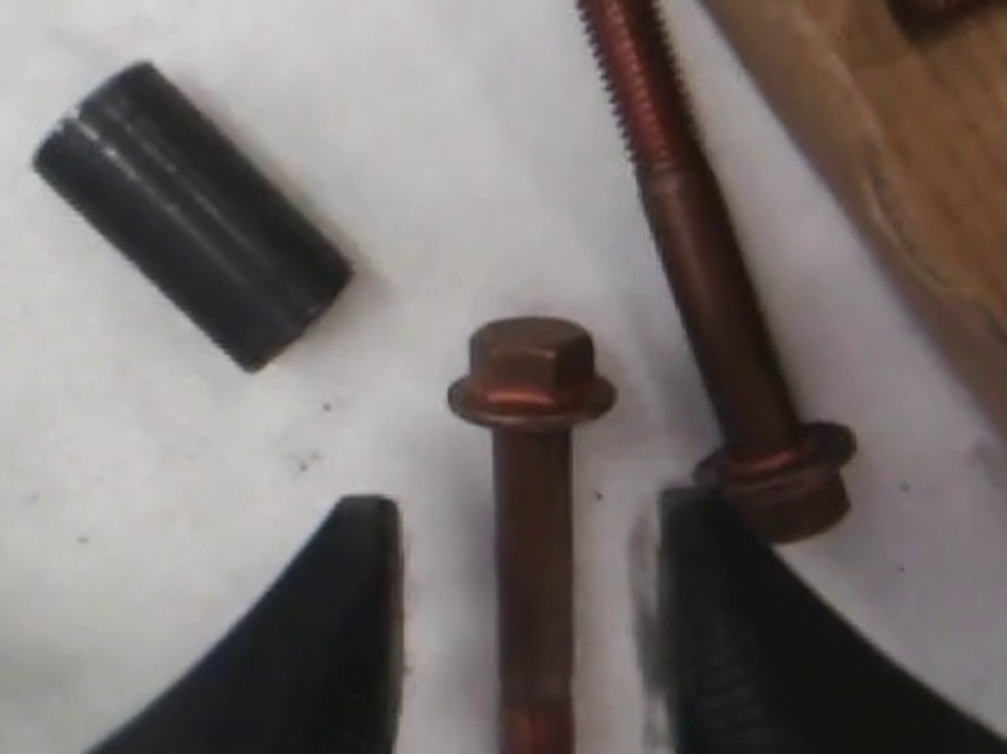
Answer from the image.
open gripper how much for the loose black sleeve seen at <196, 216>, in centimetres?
1.7
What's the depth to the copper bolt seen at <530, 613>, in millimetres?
138
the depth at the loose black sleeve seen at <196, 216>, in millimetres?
125
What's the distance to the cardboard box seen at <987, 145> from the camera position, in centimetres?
14.5
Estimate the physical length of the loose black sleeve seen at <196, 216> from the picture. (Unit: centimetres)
3.4
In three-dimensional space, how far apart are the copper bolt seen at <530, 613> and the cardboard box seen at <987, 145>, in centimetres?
8.2
